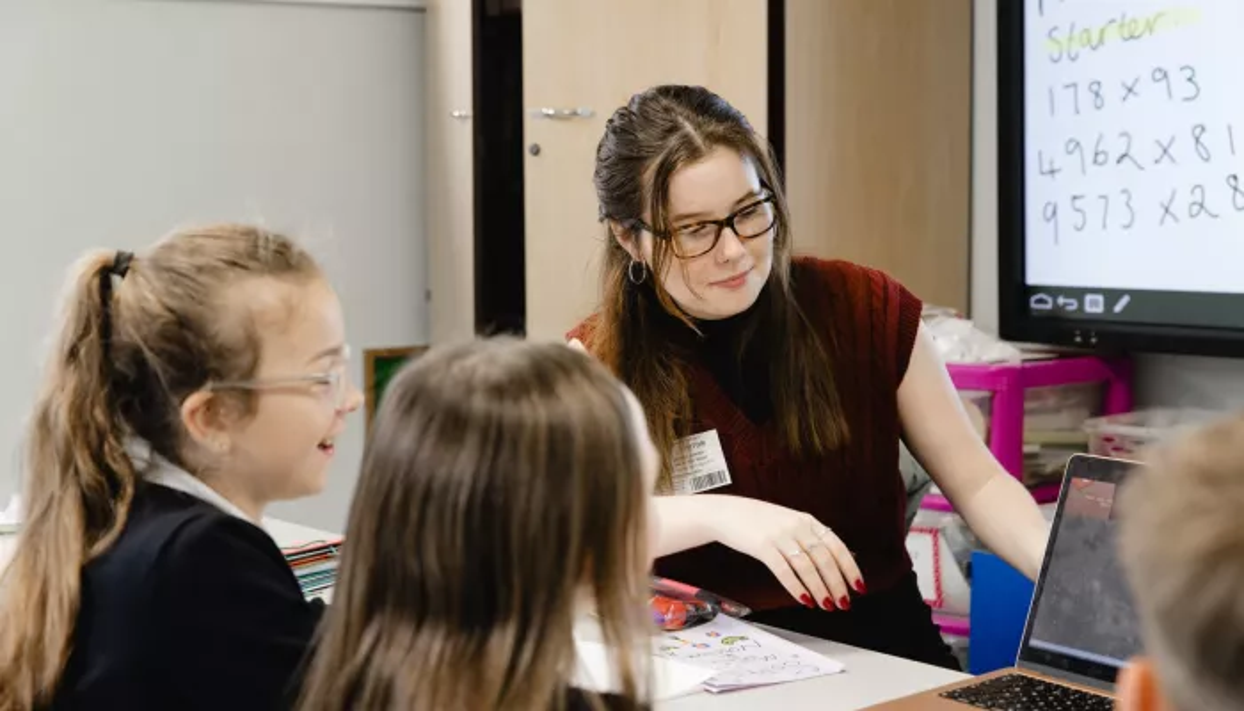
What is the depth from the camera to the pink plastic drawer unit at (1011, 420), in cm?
263.5
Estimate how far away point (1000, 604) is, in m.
2.252
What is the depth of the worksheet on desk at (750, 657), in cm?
172.9
